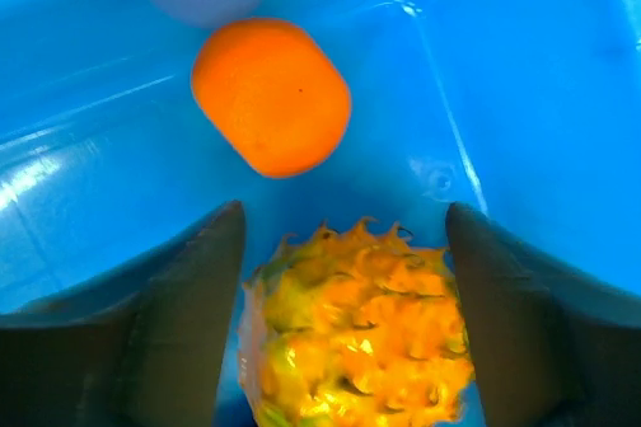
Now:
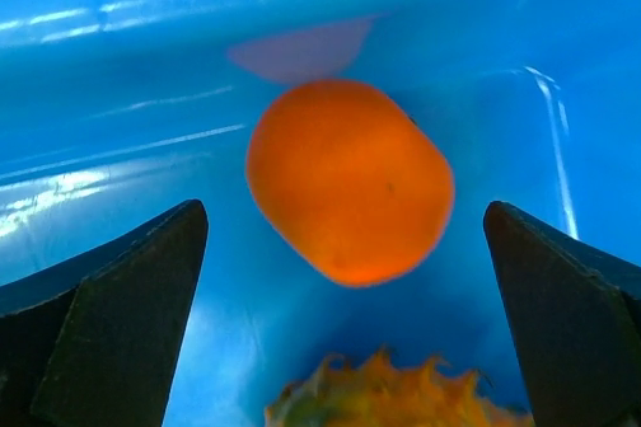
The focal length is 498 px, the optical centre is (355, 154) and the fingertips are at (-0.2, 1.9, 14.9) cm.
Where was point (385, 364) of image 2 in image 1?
[329, 229]
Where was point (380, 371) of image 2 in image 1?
[326, 233]
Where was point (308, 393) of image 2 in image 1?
[275, 259]
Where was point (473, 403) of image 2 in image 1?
[398, 239]
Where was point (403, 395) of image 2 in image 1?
[346, 240]
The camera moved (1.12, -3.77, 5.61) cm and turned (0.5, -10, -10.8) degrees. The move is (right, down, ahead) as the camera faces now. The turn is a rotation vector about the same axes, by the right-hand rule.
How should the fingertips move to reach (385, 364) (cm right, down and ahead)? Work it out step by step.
Match in image 1: (329, 229)
Lens distortion: small
With the camera's turn undone = (329, 229) rotated by (-0.5, 10, 10.8) degrees = (402, 236)
Shift in y = 236 - 364 = -128 px
Pixels from centre = 236 - 154 = 82 px
Depth = (focal length · move down - pixels from centre · move ahead) / shift = (498 · (-3.77) - 82 · 5.61) / (-128) = (-1877.46 - 460.02) / (-128) = -2337.48 / (-128) = 18.3 cm
Right of the camera = (x - centre x) · depth / focal length = (385 - 355) · 18.3 / 498 = 1.1 cm
Down from the camera = (y - centre y) · depth / focal length = (364 - 154) · 18.3 / 498 = 7.7 cm
From the fingertips = (right, down, depth) - fingertips = (1.1, 7.7, 18.3) - (-0.2, 1.9, 14.9) = (1.3, 5.8, 3.4) cm
Would the fingertips close on that exact spot? no
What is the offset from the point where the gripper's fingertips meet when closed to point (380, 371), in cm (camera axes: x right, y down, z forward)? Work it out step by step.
Match in image 1: (326, 233)
Lens distortion: small
With the camera's turn undone = (326, 233) rotated by (-0.5, 10, 10.8) degrees = (398, 239)
Shift in y = 239 - 371 = -132 px
Pixels from centre = 239 - 154 = 85 px
Depth = (focal length · move down - pixels from centre · move ahead) / shift = (498 · (-3.77) - 85 · 5.61) / (-132) = (-1877.46 - 476.85) / (-132) = -2354.31 / (-132) = 17.8 cm
Right of the camera = (x - centre x) · depth / focal length = (380 - 355) · 17.8 / 498 = 0.9 cm
Down from the camera = (y - centre y) · depth / focal length = (371 - 154) · 17.8 / 498 = 7.8 cm
From the fingertips = (right, down, depth) - fingertips = (0.9, 7.8, 17.8) - (-0.2, 1.9, 14.9) = (1.1, 5.9, 2.9) cm
Would the fingertips close on that exact spot? no
